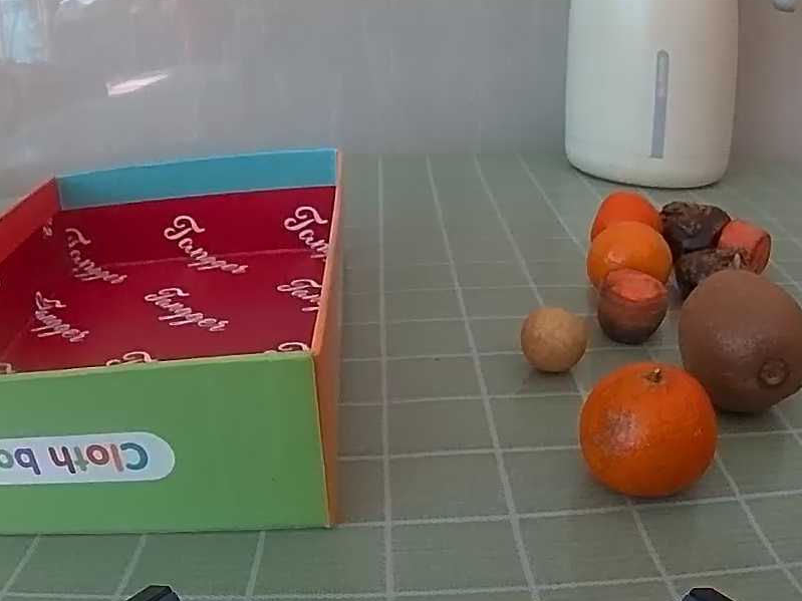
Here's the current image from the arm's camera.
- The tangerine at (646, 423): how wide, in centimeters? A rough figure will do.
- 4 cm
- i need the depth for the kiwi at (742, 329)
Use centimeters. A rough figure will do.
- 24 cm
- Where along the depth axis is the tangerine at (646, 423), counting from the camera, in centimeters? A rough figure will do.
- 21 cm
